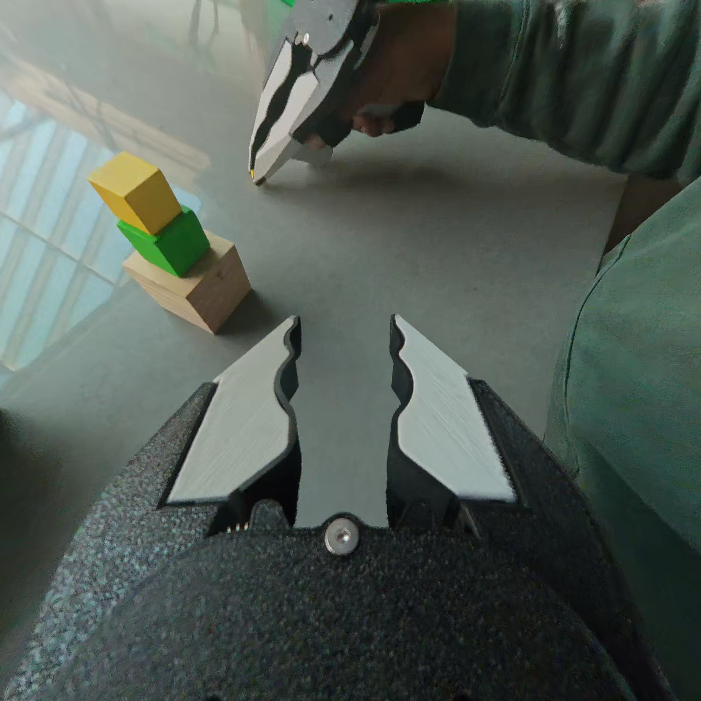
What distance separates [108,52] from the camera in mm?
378

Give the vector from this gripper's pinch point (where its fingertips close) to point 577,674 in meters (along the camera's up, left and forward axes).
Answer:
(-0.057, -0.030, -0.114)

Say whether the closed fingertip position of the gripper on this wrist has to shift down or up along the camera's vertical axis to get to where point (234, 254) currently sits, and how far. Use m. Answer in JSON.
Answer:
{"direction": "up", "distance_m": 0.052}

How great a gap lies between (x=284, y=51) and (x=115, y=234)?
20.9 centimetres

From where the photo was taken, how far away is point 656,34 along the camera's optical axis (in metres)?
0.211

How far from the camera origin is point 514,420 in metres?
0.081

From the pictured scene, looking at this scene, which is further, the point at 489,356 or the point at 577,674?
the point at 489,356

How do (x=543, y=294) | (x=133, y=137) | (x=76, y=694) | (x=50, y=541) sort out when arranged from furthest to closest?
(x=133, y=137), (x=543, y=294), (x=50, y=541), (x=76, y=694)

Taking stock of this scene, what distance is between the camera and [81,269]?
0.795 ft

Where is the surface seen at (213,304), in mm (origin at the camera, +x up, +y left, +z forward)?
(32, 97, 208)

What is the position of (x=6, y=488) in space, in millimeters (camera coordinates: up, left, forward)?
(-82, 206, 176)

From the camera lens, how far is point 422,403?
86mm

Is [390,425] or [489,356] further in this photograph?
[489,356]

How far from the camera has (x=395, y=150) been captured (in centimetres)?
33.0

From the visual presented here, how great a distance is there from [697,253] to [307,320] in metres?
0.237

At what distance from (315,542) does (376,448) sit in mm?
153

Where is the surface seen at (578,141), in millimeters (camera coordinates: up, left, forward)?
(193, -210, 271)

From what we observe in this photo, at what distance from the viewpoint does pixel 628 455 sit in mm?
154

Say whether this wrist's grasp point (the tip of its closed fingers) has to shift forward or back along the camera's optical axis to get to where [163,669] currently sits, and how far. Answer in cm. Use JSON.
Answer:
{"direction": "back", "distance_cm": 11.4}

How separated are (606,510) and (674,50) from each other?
32.2cm

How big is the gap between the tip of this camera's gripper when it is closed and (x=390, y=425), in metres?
0.089

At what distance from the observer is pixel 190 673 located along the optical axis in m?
0.038

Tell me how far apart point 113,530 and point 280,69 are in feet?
1.065

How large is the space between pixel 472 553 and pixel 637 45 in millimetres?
361

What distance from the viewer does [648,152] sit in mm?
263

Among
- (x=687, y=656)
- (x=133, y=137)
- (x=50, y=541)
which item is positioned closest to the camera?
(x=687, y=656)

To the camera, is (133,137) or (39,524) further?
(133,137)
